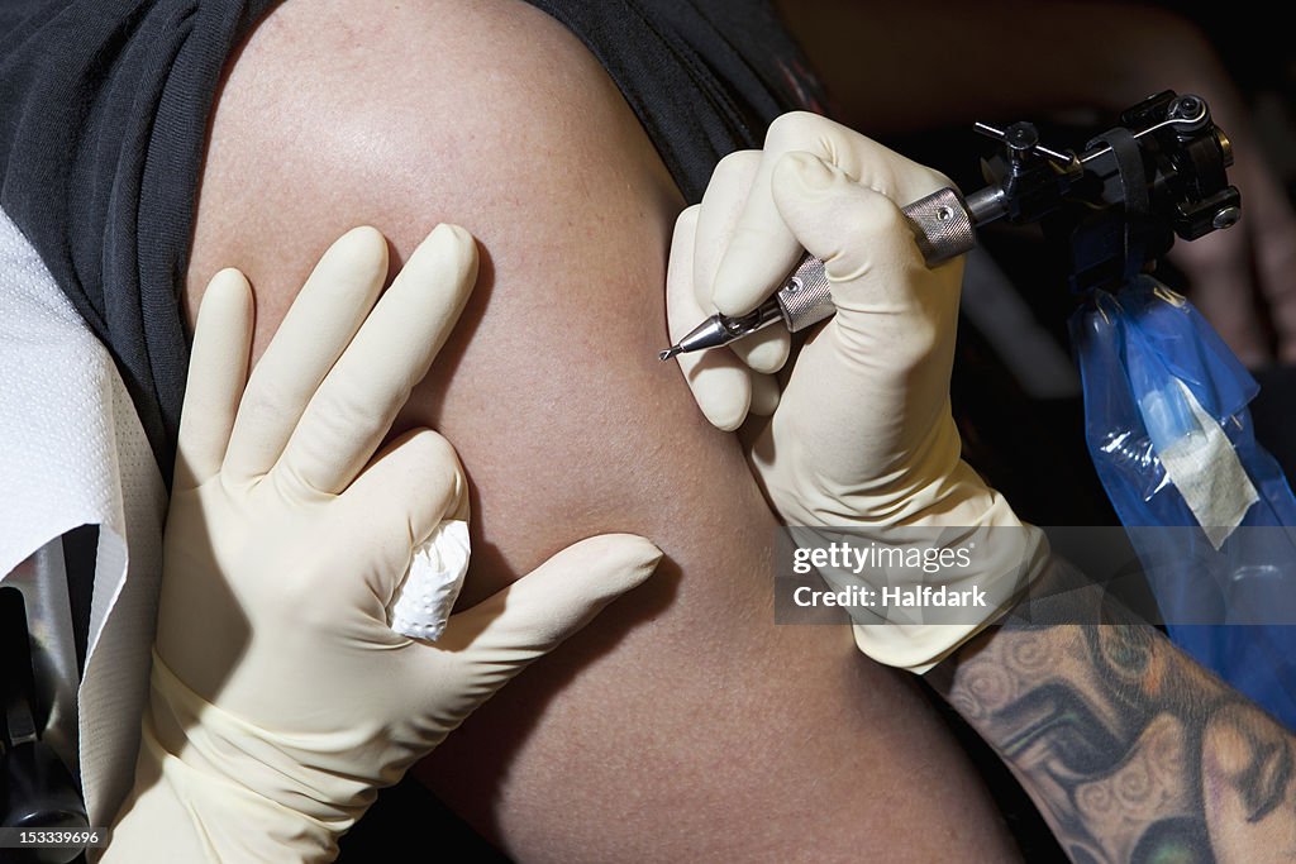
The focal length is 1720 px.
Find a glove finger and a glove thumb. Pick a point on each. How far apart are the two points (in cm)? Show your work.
Glove finger: at (381, 364), depth ≈ 43.9 cm
Glove thumb: at (549, 601), depth ≈ 45.2 cm
Gap across the image ≈ 7.5 cm
Depth gap = 45.2 - 43.9 = 1.3 cm
Total distance = √(gap across the image² + depth gap²) = √(7.5² + 1.3²) = 7.6 cm
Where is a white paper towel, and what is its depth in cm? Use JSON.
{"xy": [432, 583], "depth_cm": 44.1}
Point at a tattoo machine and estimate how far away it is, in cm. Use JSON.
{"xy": [1053, 195], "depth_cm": 44.9}
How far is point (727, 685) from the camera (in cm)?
48.0
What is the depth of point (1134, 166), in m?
0.462
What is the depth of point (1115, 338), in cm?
50.7
